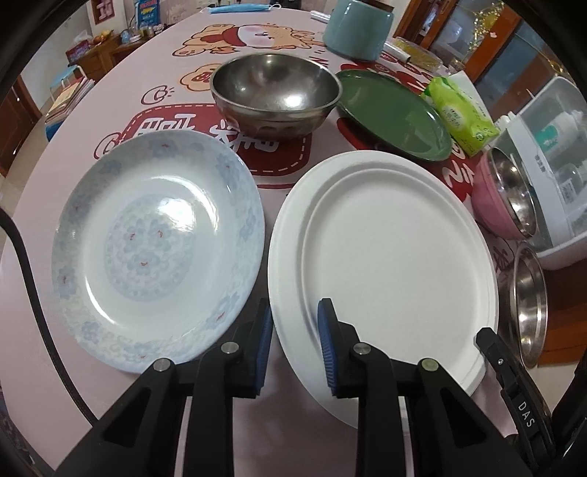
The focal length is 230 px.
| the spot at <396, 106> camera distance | 0.238 metres |
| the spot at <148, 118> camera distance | 0.183 metres |
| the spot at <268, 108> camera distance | 0.170 metres |
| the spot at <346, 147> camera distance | 0.203 metres |
